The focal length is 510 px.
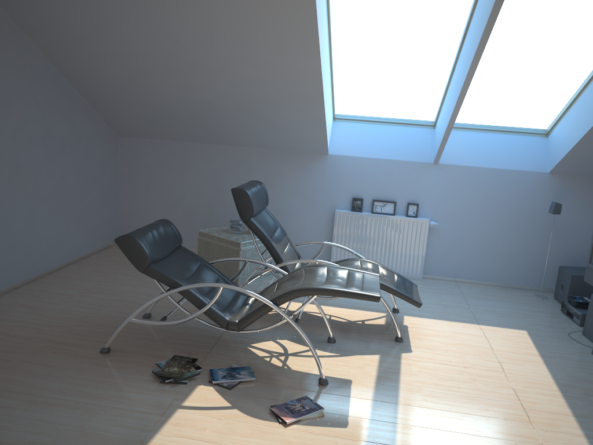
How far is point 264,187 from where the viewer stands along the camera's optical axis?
17.4 ft

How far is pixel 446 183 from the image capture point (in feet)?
21.3

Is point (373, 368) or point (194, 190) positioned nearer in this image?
point (373, 368)

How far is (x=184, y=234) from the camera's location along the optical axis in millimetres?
7142

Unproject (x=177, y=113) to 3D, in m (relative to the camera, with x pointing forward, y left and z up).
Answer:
(6.13, 1.42, 1.30)

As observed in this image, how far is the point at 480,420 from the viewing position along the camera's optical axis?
11.3ft

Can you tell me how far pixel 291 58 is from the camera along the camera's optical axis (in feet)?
15.6

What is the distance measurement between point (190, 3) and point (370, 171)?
10.6ft

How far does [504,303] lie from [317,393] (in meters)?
3.23

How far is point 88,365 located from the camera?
3790 mm

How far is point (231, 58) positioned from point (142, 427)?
3342 mm

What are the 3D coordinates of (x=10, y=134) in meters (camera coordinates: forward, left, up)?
(4.93, 2.75, 0.85)

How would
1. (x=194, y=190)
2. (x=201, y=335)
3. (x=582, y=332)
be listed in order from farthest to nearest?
(x=194, y=190) > (x=582, y=332) > (x=201, y=335)

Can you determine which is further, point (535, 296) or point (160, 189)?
point (160, 189)

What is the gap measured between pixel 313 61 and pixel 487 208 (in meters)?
3.13

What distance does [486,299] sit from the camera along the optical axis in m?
6.04

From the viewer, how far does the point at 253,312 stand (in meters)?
3.81

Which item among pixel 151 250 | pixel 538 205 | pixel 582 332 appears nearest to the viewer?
pixel 151 250

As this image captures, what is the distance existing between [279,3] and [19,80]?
8.96 feet

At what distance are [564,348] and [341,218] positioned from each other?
2.94m

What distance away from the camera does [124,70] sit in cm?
537

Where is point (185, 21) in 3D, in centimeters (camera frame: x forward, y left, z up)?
(447, 97, 175)

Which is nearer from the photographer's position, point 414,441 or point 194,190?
point 414,441
